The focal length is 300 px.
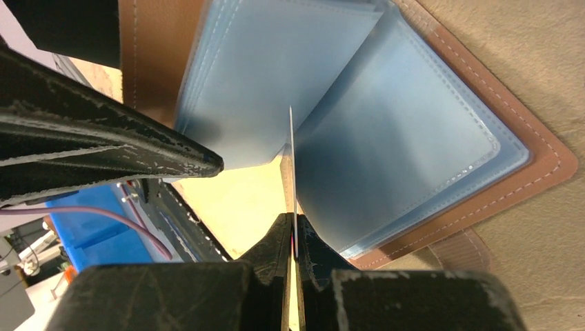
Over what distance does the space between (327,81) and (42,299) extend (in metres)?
2.58

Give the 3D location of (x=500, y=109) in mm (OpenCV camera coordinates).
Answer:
(63, -18, 92)

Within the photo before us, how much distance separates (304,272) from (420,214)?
0.06m

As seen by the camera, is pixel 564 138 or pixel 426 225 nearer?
pixel 564 138

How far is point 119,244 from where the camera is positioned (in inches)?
22.80

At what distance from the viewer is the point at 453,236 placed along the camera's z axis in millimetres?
119

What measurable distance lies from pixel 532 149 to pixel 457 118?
0.02 metres

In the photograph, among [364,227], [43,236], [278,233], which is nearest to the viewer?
[278,233]

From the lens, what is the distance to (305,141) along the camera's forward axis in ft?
0.48

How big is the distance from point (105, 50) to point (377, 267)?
15.0cm

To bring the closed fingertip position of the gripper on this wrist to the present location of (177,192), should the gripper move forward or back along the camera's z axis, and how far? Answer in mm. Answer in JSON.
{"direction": "forward", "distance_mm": 207}

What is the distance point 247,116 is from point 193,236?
0.29m

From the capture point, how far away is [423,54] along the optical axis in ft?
0.32

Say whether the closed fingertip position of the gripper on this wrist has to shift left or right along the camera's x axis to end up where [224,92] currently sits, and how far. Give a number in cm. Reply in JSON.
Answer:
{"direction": "left", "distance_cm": 2.1}

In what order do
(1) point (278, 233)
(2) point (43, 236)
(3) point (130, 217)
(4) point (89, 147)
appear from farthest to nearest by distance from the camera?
(2) point (43, 236) > (3) point (130, 217) > (1) point (278, 233) > (4) point (89, 147)

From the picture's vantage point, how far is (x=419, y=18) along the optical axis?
10.0 centimetres

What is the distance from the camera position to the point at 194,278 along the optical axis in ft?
0.11

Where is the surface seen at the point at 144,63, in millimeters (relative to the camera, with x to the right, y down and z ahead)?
(-43, -30, 83)

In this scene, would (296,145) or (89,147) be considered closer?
(89,147)

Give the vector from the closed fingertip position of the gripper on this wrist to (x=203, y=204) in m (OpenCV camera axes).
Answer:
(-0.094, 0.009, 0.157)

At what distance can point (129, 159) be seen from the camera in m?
0.10

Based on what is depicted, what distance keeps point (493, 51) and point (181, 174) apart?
110 mm

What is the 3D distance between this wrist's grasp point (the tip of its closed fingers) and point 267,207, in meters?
0.07

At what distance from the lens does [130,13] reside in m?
0.07

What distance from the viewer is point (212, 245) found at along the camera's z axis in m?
0.32

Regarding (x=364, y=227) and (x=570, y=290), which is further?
(x=364, y=227)

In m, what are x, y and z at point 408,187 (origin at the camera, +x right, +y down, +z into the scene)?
(0.043, 0.007, 0.115)
